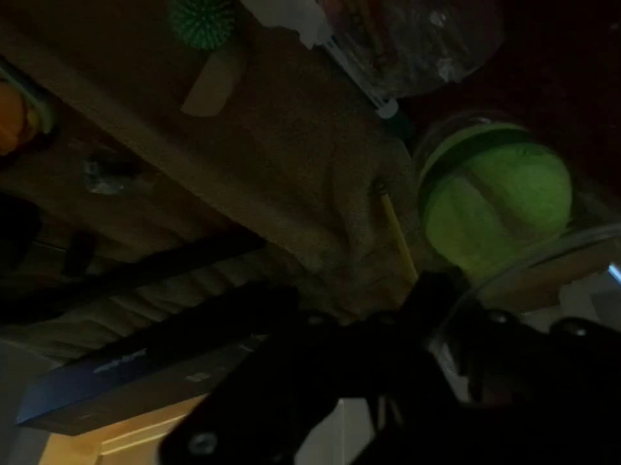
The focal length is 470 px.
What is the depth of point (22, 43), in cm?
31.0
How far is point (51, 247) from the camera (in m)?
0.467
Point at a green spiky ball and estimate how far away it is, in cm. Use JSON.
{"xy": [204, 30], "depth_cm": 28.7}
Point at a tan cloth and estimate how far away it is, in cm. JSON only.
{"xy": [279, 162], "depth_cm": 39.6}
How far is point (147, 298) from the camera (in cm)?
54.6
